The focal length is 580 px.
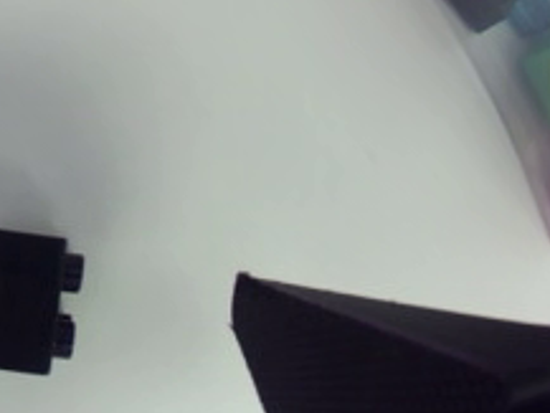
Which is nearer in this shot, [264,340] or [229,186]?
[264,340]

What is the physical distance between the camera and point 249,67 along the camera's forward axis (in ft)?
0.569

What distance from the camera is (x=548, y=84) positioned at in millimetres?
180

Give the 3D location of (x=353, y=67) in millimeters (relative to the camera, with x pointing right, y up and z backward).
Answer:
(28, 45, -188)

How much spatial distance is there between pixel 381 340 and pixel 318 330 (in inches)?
0.62

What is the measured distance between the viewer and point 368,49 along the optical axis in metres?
0.191

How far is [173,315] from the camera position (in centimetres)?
15.9

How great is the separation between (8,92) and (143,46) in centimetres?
4.2

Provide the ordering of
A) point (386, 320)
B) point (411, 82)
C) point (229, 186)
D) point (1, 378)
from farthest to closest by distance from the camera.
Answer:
point (411, 82) > point (229, 186) > point (1, 378) > point (386, 320)

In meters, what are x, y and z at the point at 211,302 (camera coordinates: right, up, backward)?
(-0.017, -0.027, -0.163)

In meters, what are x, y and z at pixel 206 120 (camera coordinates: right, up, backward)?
(-0.020, 0.025, -0.167)

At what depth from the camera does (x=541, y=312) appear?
0.215m

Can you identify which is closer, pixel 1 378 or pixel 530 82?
pixel 1 378

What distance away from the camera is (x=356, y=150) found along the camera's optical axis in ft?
0.607

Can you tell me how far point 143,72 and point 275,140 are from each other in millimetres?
45

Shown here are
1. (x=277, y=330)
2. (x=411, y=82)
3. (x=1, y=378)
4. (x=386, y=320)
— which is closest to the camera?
(x=386, y=320)

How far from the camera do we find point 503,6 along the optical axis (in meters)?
0.178

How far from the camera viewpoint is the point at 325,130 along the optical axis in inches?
7.14

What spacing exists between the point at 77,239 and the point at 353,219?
0.279 ft

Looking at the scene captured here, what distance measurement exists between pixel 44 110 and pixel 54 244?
4.9 centimetres

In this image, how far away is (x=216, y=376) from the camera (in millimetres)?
162

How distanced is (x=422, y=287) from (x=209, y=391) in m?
0.078
